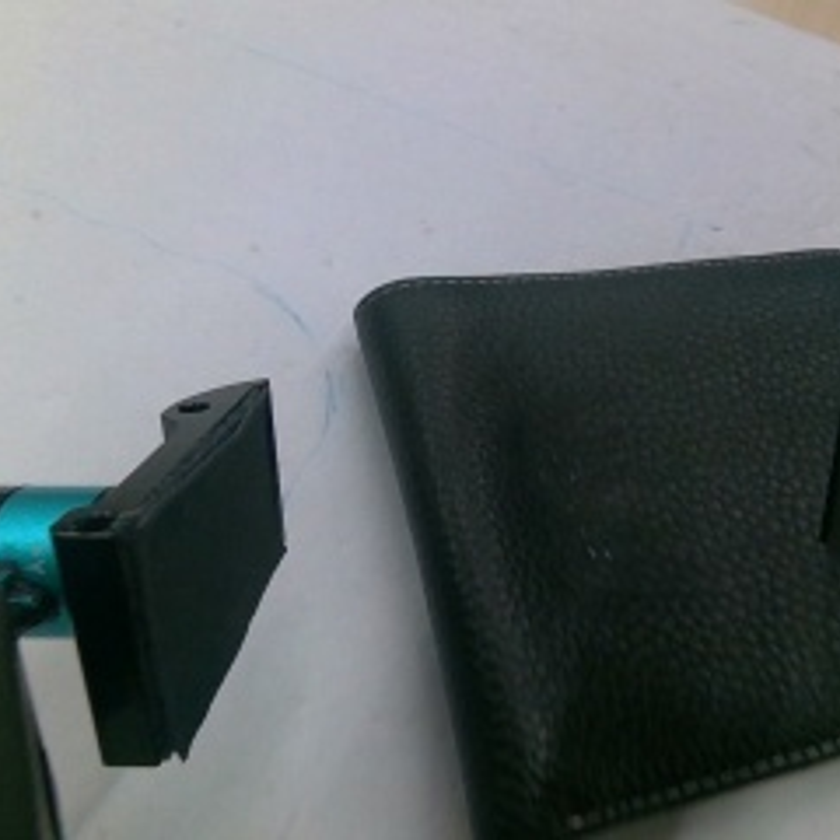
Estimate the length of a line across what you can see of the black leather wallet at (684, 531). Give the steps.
Physical span ≈ 9.5 cm
Endpoints: (624, 272), (744, 783)
Apparent span = √((744 − 624)² + (783 − 272)²) = 525 px
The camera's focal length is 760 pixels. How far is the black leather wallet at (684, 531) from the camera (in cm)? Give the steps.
Depth = focal length × physical span ÷ apparent span = 760 × 9.5 ÷ 525 = 13.8 cm
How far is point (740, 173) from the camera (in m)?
0.21
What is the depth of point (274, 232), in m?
0.17
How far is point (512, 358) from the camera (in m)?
0.14
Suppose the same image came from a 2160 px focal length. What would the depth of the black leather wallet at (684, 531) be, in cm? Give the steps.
Depth = focal length × physical span ÷ apparent span = 2160 × 9.5 ÷ 525 = 39.1 cm
